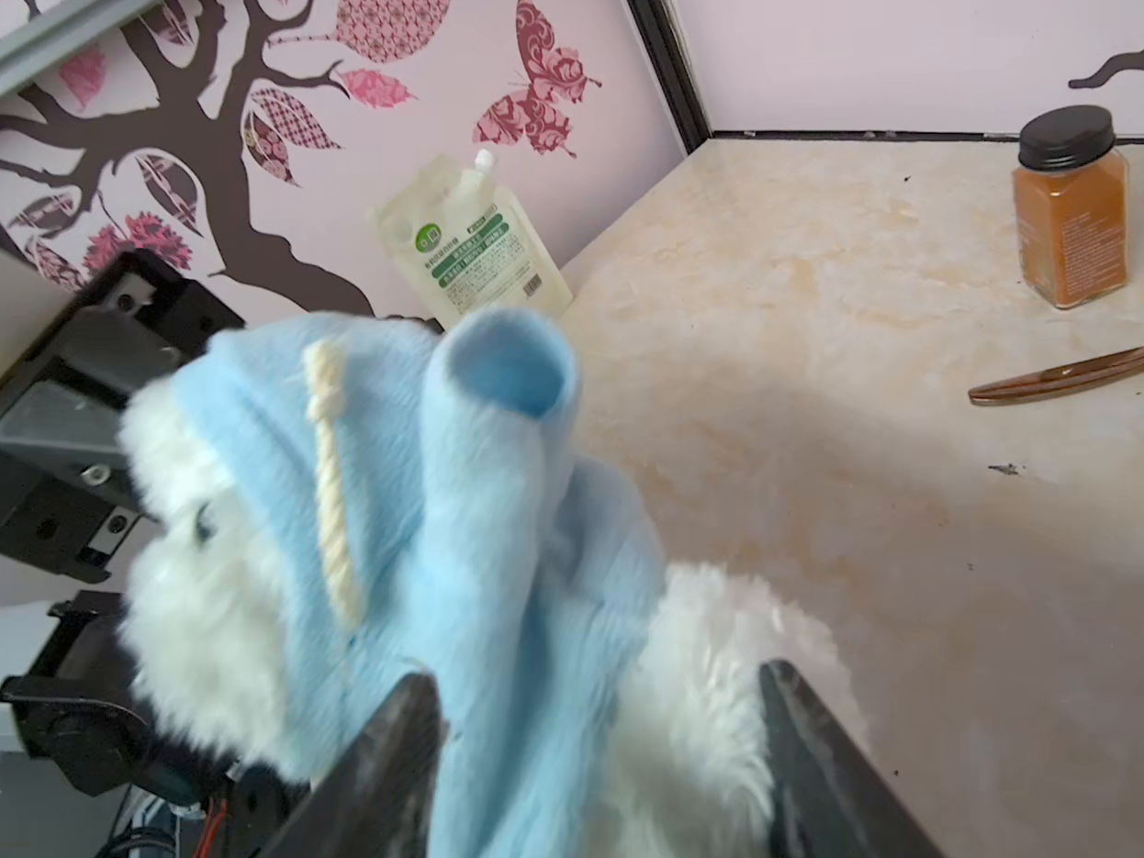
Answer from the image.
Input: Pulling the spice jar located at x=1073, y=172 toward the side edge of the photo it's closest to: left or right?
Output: Right.
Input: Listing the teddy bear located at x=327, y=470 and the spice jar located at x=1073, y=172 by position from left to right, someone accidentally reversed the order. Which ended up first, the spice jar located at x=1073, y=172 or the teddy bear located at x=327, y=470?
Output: The spice jar.
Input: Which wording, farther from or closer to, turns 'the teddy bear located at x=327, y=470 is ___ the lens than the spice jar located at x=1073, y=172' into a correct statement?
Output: Closer to.
